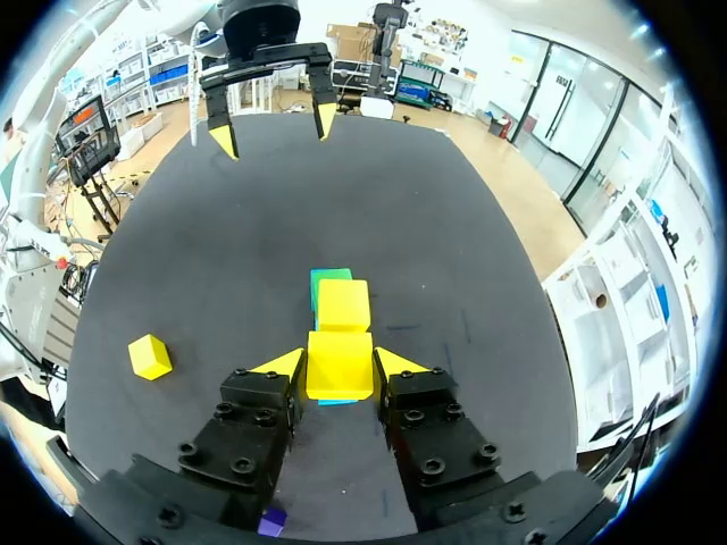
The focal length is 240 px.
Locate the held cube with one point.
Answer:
(340, 366)

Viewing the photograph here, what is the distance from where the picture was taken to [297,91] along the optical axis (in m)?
2.914

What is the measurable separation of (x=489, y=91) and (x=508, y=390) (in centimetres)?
505.7

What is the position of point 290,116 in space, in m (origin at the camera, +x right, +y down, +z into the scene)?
(-0.144, -0.365, 0.495)

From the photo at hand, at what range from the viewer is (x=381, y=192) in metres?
0.348

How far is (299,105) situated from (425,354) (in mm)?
3218

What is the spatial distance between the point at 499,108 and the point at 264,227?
5141 mm

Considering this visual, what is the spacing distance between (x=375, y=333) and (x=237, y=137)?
1.511 ft

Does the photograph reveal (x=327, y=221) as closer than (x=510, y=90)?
Yes

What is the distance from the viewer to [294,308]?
0.227m

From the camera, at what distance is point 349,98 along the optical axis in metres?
2.574

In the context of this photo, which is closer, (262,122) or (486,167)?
(262,122)

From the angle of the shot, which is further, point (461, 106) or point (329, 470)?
point (461, 106)

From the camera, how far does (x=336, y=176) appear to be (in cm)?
35.8

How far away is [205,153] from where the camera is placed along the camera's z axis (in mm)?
371

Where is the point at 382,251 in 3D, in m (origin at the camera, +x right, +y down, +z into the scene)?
(0.039, -0.016, 0.281)

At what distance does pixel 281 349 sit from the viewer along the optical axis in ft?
0.662

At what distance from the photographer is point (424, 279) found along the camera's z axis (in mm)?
264
